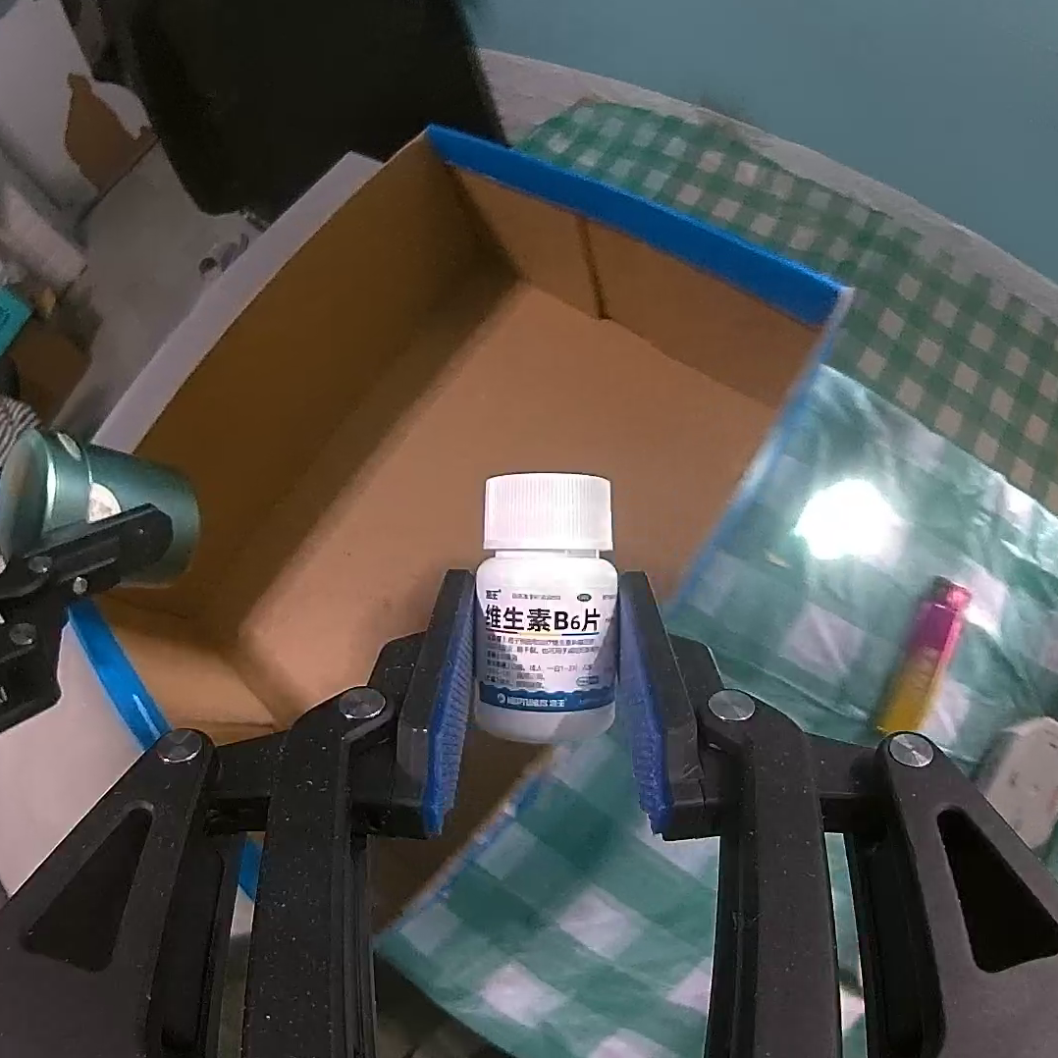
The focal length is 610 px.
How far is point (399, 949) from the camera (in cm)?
21.5
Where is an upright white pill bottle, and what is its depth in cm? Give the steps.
Position in the image: (547, 605)
Endpoints: (474, 606), (617, 609)
Apparent size = √((617 − 474)² + (609 − 606)²) = 143 px
Actual size ≈ 2.5 cm
Depth = focal length × actual size / apparent size = 610 × 2.5 / 143 = 10.7 cm
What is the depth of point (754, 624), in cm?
25.7
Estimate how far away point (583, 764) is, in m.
0.246
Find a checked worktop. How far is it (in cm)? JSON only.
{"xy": [1011, 492], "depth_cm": 24.7}
